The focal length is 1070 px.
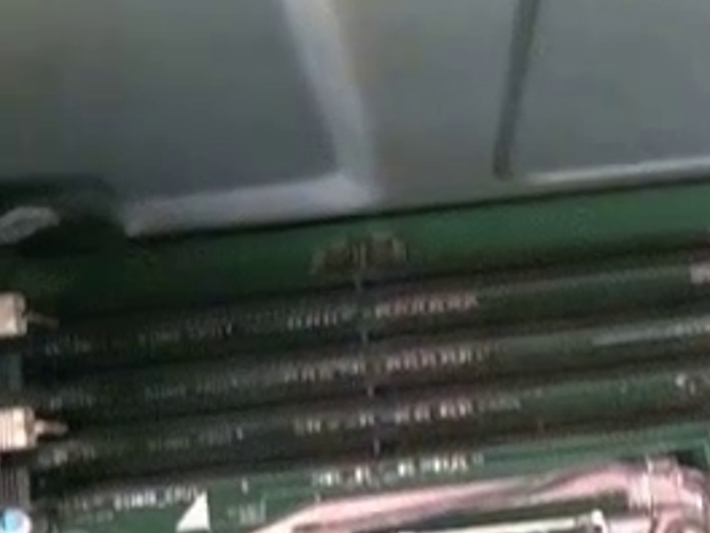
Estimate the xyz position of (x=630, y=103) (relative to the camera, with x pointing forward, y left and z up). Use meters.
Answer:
(0.162, -0.042, 0.025)

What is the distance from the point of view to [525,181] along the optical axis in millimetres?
202

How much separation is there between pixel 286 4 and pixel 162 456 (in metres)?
0.109

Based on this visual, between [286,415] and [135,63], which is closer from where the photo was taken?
[135,63]

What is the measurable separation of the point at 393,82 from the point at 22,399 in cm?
9.5

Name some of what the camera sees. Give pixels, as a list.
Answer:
- thin wire lever [442,502]

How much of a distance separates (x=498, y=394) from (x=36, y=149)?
92mm

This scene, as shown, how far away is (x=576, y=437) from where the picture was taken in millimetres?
198

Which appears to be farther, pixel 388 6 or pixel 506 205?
pixel 506 205

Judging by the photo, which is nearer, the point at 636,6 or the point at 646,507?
the point at 636,6

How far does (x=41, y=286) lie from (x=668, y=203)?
0.123 metres

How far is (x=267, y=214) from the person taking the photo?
0.690ft

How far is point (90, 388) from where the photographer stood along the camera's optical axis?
0.679 ft

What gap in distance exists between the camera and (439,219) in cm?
21.0

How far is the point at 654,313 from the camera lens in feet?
0.655

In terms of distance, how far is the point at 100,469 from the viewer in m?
0.204

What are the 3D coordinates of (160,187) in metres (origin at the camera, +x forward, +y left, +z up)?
(0.198, 0.035, 0.014)

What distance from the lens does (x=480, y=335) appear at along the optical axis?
203 millimetres
